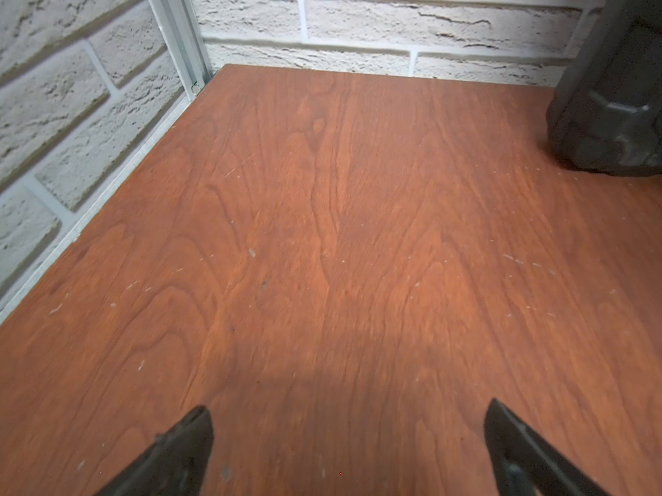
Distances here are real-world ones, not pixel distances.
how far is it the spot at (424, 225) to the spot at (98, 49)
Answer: Around 33.0 cm.
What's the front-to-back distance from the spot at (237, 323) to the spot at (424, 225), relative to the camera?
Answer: The spot at (424, 225) is 3.5 cm farther back.
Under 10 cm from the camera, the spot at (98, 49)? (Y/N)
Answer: N
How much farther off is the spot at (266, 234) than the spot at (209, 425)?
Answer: Approximately 11.0 cm.
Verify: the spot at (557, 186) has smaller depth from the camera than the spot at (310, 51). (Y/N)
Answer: Y
